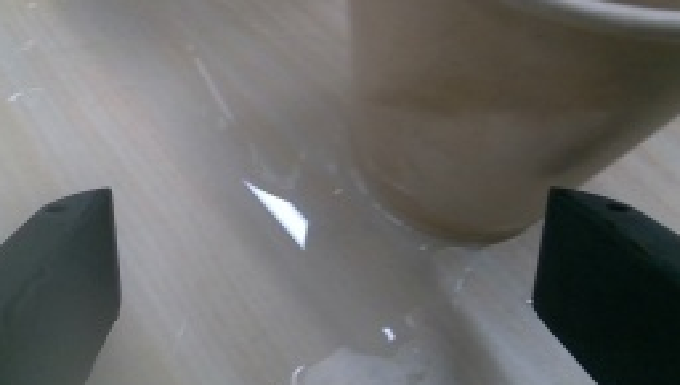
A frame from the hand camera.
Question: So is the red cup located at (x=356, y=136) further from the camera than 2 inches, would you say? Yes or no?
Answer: Not in frame.

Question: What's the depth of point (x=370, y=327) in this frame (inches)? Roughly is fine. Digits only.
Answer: 5

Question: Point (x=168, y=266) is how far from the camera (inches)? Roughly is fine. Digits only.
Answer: 5

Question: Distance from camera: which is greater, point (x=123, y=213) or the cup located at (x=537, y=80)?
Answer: point (x=123, y=213)

